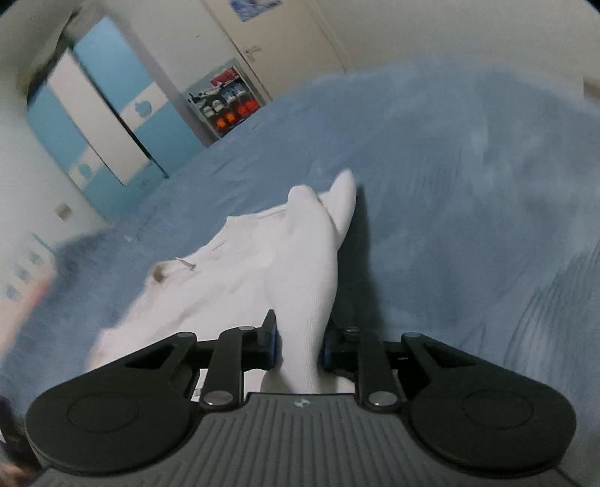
- Which one is less deep in the scene, the spot at (407, 50) or the spot at (426, 101)?
- The spot at (426, 101)
- Which one is less deep in the scene, the spot at (516, 164) or the spot at (124, 91)?
- The spot at (516, 164)
- Which one is less deep in the scene, the spot at (105, 287) or the spot at (409, 90)?
- The spot at (409, 90)
- Looking at this photo, what's the depth of the spot at (521, 271)?
- 0.125 m
- Roughly how far is the spot at (407, 50) from the spot at (516, 164) in the actual scene?
- 1.677 m
